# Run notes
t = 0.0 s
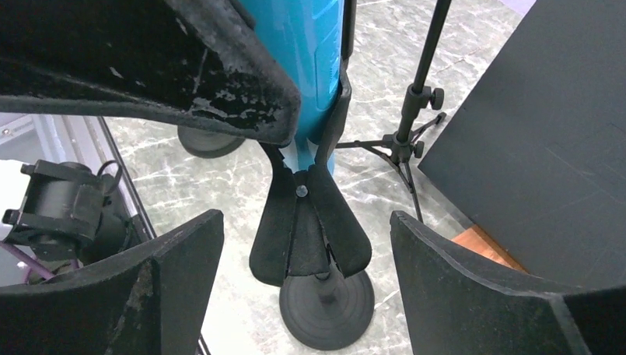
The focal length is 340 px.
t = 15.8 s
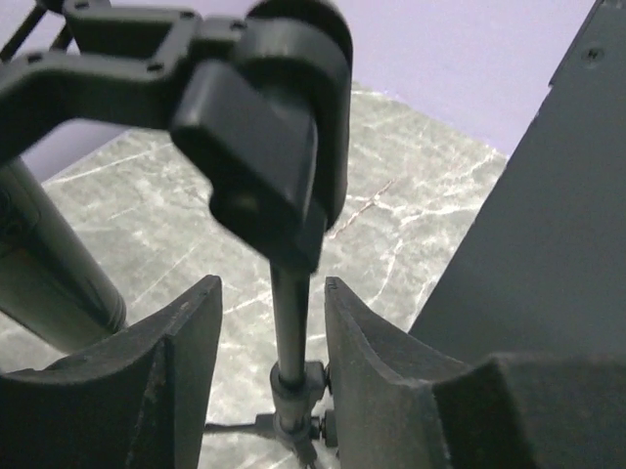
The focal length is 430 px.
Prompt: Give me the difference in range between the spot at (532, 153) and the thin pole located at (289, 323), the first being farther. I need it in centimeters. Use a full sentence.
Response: The extra depth of the spot at (532, 153) over the thin pole located at (289, 323) is 2.6 centimetres.

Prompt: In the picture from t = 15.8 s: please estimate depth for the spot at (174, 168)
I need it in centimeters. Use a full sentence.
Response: Along the camera's viewing axis, the spot at (174, 168) is 46.6 centimetres out.

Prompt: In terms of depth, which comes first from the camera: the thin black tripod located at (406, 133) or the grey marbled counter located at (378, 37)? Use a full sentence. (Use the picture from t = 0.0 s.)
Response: Depth-wise, of the thin black tripod located at (406, 133) and the grey marbled counter located at (378, 37), the nearer is the thin black tripod.

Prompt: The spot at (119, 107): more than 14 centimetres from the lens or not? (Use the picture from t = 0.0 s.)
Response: no

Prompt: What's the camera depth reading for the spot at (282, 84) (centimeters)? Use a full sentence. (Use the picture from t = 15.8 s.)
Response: From where the picture was taken, the spot at (282, 84) is about 5.4 centimetres away.

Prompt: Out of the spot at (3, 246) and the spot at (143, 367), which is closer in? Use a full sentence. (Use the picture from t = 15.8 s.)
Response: In the depth comparison of the spot at (3, 246) and the spot at (143, 367), the closer one is the spot at (143, 367).

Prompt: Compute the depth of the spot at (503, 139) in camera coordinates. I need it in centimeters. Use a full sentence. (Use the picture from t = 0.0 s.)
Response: Along the camera's viewing axis, the spot at (503, 139) is 34.1 centimetres out.

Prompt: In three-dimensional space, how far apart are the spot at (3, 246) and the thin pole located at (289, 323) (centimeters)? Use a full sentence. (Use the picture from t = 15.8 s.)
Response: The thin pole located at (289, 323) lies at a distance from the spot at (3, 246) of about 8.1 centimetres.

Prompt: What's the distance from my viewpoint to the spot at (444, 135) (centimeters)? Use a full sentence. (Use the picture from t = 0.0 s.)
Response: Measured from the camera, the spot at (444, 135) is 39.0 centimetres away.

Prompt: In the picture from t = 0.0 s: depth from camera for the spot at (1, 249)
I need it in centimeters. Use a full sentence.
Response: The spot at (1, 249) is at a depth of 44.5 centimetres.

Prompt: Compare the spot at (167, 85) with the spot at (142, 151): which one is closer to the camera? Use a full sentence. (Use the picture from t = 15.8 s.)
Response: Between the spot at (167, 85) and the spot at (142, 151), the one that comes first in depth is the spot at (167, 85).

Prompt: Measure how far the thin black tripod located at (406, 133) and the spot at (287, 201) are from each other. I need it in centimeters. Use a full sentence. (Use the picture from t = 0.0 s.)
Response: Between the thin black tripod located at (406, 133) and the spot at (287, 201), the distance is 30.4 centimetres.

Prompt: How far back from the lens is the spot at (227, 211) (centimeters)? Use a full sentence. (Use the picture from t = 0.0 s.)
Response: The spot at (227, 211) is at a depth of 45.6 centimetres.

